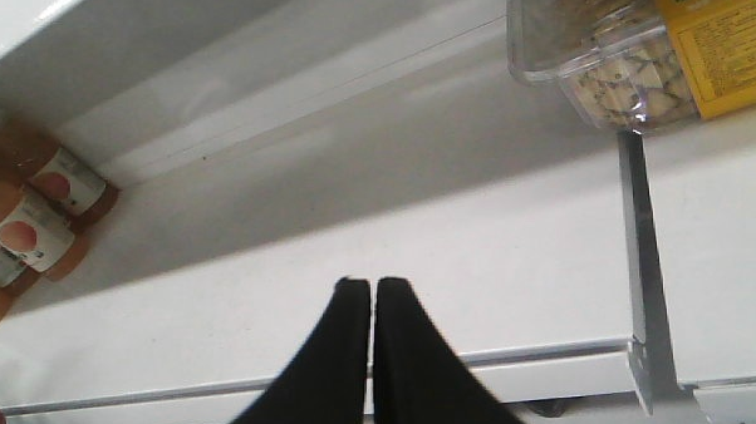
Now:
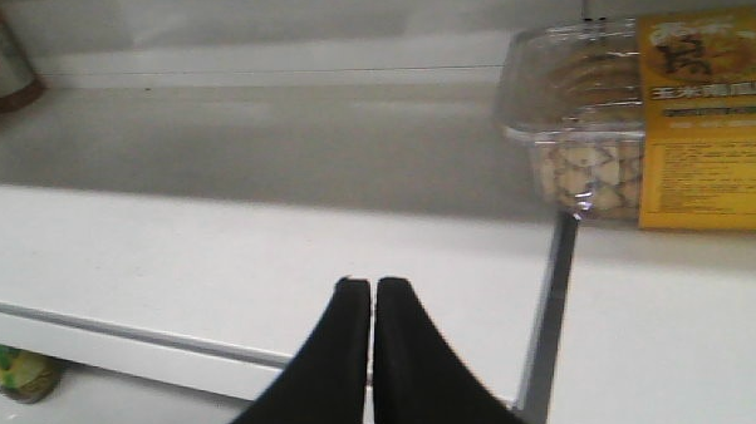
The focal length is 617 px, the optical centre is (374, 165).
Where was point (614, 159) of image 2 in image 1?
[648, 63]
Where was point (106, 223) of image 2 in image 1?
[206, 292]
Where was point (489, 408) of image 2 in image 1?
on the gripper
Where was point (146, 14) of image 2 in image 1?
[177, 91]
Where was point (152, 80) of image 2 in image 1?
[206, 148]
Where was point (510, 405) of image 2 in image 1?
[630, 342]
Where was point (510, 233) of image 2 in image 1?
[575, 172]
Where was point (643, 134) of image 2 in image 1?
[664, 27]
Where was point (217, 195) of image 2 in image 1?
[293, 231]
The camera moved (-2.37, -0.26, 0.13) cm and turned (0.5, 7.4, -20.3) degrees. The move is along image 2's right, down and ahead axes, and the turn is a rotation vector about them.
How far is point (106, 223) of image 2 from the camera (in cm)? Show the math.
Match in image 1: (206, 292)
Lens distortion: small
Corrected for the turn = (206, 292) rotated by (-0.5, -7.4, 20.3) degrees = (81, 220)
Disparity in x = 81 - 106 = -25 px
Pixels from centre = 81 - 374 = -293 px
Depth = (focal length · move right - pixels from centre · move ahead) / disparity = (617 · (-2.37) - (-293) · 0.13) / (-25) = (-1462.29 - (-38.09)) / (-25) = -1424.2 / (-25) = 57.0 cm
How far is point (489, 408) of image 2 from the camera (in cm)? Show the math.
Match in image 1: it moves with the camera, so can't triangulate
Depth by eye ≈ 7.4 cm
